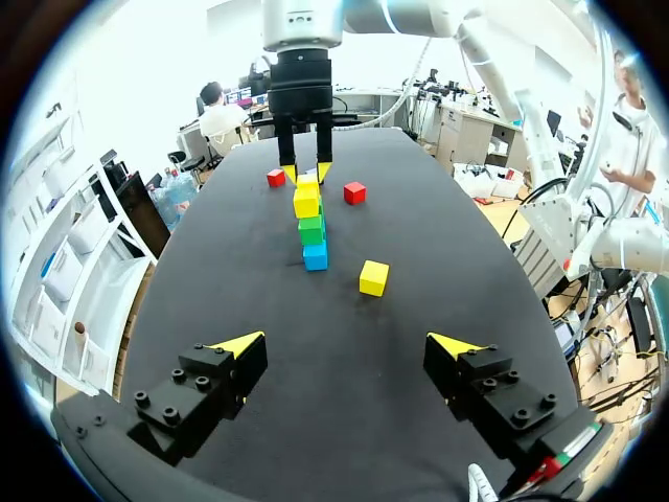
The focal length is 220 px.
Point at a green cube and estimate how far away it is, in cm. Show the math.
Pixel: (309, 227)
Edges: (309, 218), (312, 244)
Span in the image = sqrt((312 - 309)**2 + (244 - 218)**2) = 26 px
Physical span ~ 3.6 cm
Depth = focal length * physical span / span in the image = 220 * 3.6 / 26 = 30.5 cm
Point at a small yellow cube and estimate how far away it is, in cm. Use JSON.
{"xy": [305, 180], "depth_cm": 31.0}
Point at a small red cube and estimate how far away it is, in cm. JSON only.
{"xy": [353, 190], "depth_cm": 40.1}
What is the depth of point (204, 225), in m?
0.402
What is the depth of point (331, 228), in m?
0.376
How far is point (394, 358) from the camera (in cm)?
22.7
